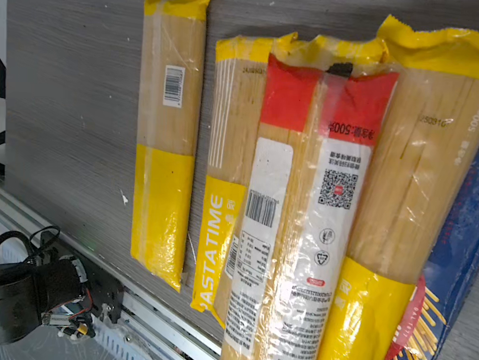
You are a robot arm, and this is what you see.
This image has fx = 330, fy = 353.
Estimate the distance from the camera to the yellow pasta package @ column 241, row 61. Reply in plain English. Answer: The estimated depth of the yellow pasta package @ column 241, row 61 from the camera is 30.7 centimetres.
